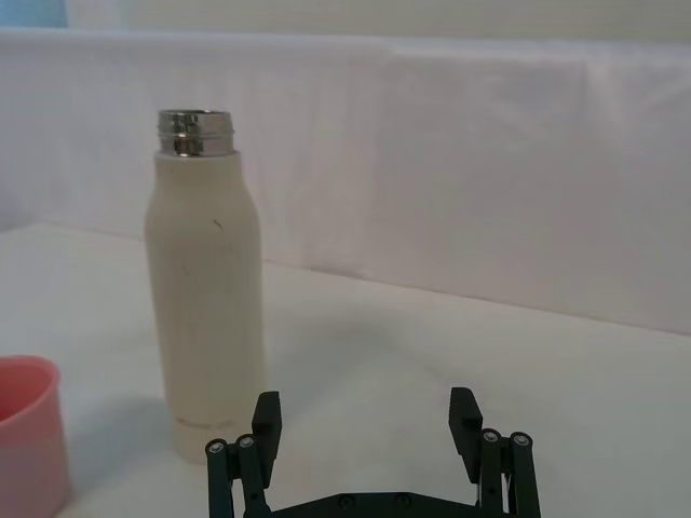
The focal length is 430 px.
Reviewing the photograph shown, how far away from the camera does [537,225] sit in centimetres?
48.4

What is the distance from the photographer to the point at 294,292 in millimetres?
540

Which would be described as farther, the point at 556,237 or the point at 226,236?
the point at 556,237

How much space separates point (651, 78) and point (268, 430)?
470 millimetres

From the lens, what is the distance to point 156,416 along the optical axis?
326 millimetres

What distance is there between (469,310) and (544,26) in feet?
1.099

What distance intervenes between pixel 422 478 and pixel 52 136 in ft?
2.300

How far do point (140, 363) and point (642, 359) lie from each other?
1.616 ft

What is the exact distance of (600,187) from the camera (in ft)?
1.476

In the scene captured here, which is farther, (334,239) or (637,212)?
(334,239)

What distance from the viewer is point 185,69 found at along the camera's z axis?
541mm

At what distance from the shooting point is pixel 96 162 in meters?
0.634

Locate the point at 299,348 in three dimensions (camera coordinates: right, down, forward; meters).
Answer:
(-0.049, 0.082, 0.424)

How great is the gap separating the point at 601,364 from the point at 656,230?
0.159 m

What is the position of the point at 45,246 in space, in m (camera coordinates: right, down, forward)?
(-0.463, -0.029, 0.644)

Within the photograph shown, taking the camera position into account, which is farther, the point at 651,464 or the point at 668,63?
the point at 668,63

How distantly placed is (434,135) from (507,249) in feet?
0.527

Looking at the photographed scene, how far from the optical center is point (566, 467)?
11.66 inches

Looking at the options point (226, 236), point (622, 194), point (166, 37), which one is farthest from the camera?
point (166, 37)

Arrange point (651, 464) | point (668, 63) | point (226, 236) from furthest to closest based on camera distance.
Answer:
1. point (668, 63)
2. point (651, 464)
3. point (226, 236)

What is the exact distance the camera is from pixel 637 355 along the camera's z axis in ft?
1.428

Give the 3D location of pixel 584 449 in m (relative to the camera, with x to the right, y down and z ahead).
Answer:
(0.175, 0.137, 0.313)

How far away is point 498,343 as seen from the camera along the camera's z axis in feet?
1.466
